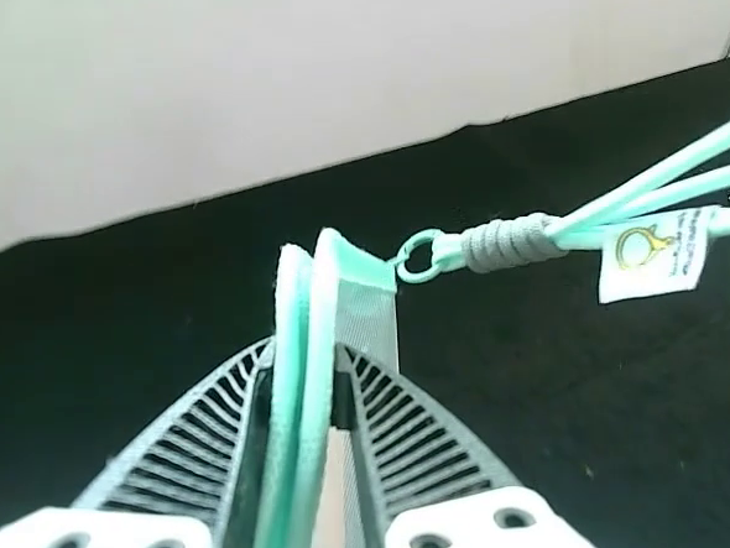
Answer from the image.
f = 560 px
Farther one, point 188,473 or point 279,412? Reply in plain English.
Point 279,412 lies farther out.

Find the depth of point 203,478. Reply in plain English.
Roughly 0.087 metres from the viewpoint.

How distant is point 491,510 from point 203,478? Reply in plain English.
Around 0.043 metres, point to point.

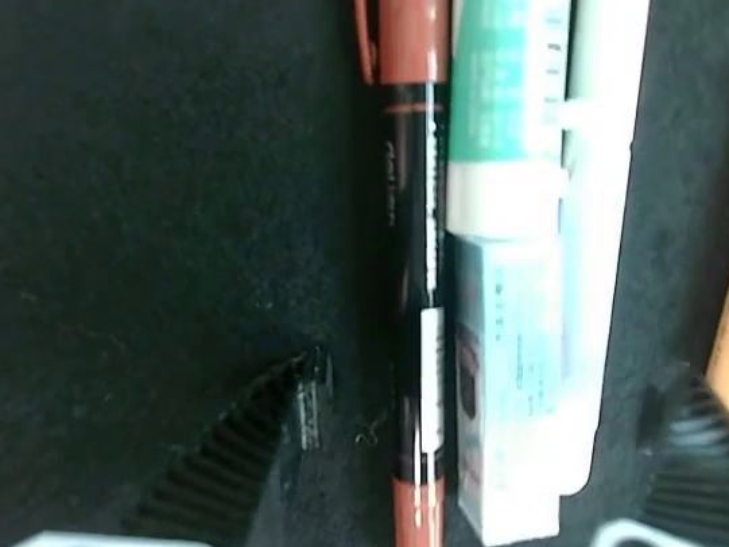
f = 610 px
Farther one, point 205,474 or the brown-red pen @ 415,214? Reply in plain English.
The brown-red pen @ 415,214 lies farther out.

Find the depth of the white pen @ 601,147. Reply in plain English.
Roughly 0.120 metres from the viewpoint.

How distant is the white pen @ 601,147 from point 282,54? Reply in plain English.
Around 0.065 metres, point to point.

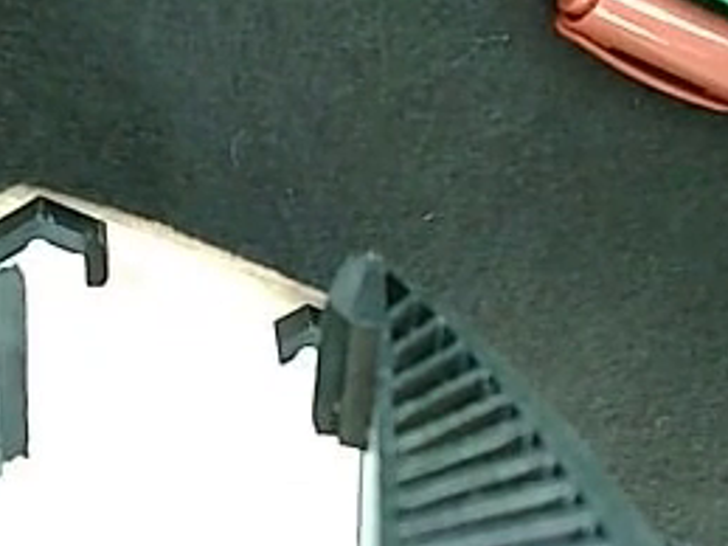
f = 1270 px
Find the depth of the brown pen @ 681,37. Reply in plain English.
Roughly 0.201 metres from the viewpoint.

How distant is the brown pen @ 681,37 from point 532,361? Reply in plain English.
Around 0.061 metres, point to point.

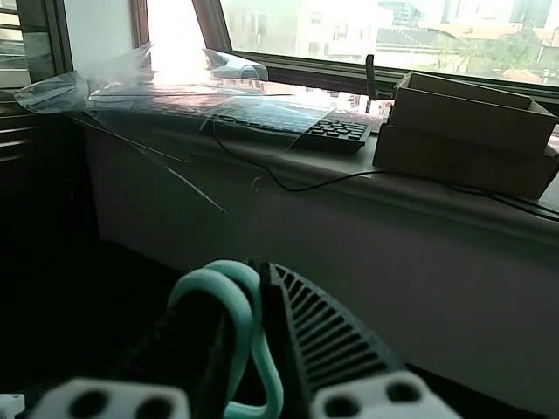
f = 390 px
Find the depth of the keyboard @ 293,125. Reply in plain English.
Roughly 0.506 metres from the viewpoint.

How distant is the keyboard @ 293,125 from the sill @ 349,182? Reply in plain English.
Around 0.121 metres, point to point.

